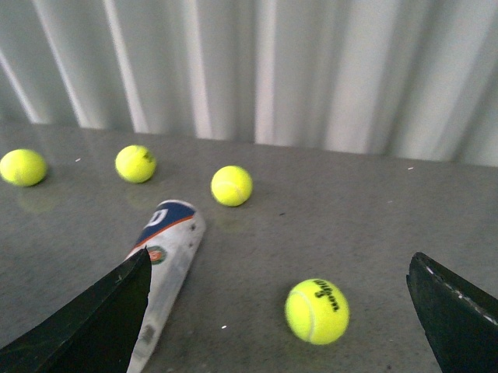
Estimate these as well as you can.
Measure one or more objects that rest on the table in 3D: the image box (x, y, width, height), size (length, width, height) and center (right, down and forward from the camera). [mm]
- yellow tennis ball: [285, 279, 64, 66]; [59, 59, 63]; [72, 144, 332] mm

